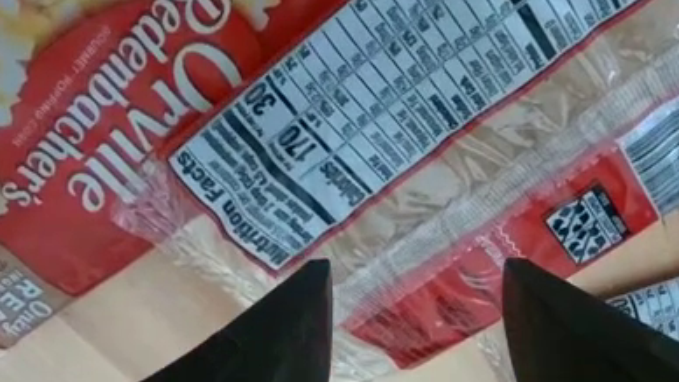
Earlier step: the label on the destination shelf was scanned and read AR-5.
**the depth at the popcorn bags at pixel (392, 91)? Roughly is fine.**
0.12 m from the camera.

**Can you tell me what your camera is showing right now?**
I see plastic-wrapped Orville Redenbacher's popcorn packages, one with a nutrition label, with two dark gripper fingers at the bottom of the view.

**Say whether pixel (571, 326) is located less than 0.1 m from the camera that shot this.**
Yep.

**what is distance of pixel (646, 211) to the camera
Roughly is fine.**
It's roughly 0.15 m from the lens.

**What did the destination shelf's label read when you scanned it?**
The destination shelf's label read AR-5.

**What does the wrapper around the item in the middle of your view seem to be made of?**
Clear, printed plastic film

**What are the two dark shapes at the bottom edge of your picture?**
My gripper fingers

